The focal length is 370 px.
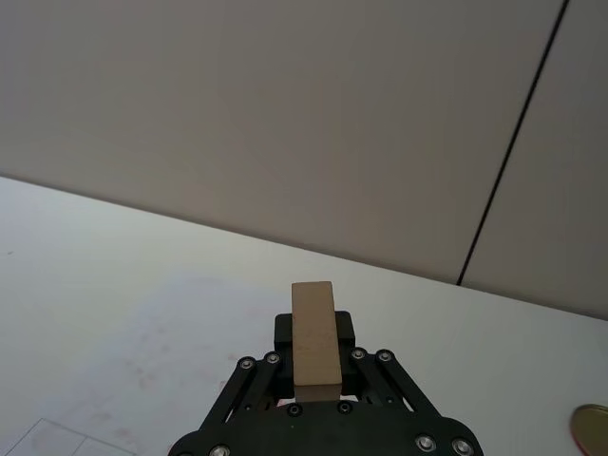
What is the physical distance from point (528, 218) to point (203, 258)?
0.40m

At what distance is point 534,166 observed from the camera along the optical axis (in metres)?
0.40

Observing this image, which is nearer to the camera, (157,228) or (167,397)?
(167,397)

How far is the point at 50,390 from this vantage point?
332 mm

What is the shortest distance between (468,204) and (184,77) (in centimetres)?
38.5

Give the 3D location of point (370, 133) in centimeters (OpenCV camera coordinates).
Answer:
(7.6, -11.1, 43.7)

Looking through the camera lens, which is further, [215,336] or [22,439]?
[215,336]

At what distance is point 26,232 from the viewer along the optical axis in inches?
19.48

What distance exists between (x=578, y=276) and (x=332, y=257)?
0.968ft

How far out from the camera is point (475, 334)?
0.42 meters

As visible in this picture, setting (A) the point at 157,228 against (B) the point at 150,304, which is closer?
(B) the point at 150,304

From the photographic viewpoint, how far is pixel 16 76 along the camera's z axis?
1.760ft

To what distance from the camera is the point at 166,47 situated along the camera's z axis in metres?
0.46

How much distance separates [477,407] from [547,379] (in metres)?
0.09

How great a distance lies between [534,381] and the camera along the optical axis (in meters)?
0.39

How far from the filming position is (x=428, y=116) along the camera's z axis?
0.41 meters

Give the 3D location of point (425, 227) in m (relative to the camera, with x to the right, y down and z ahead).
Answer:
(0.149, -0.001, 0.466)
